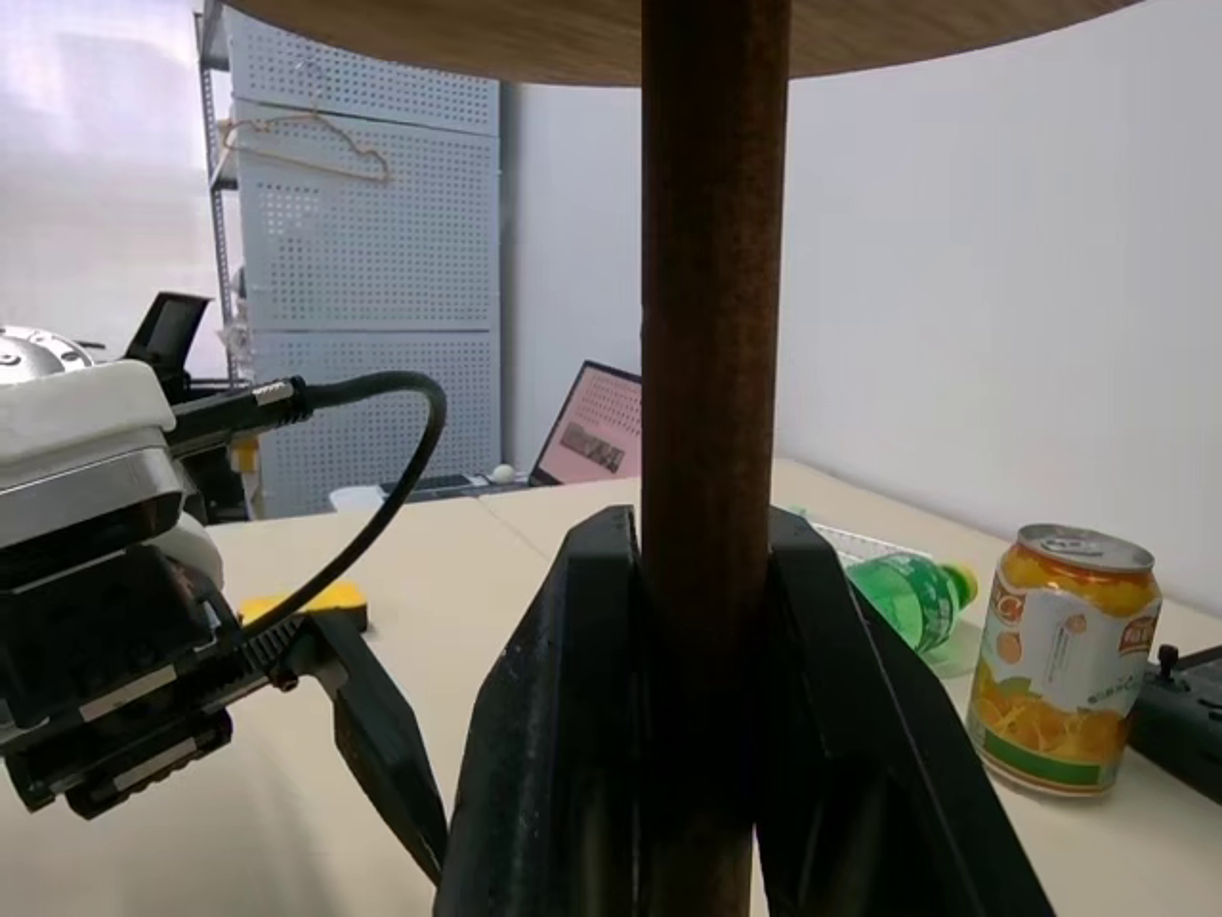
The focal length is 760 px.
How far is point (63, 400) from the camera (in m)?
0.147
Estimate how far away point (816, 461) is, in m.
0.851
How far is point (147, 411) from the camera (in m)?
0.156
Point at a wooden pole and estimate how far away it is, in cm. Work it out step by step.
Location: (715, 67)
Opposite edges: (644, 458), (770, 458)
Span in pixels = 770 - 644 = 126 px
Physical span ≈ 1.1 cm
Distance = focal length * physical span / span in pixels = 760 * 1.1 / 126 = 6.6 cm
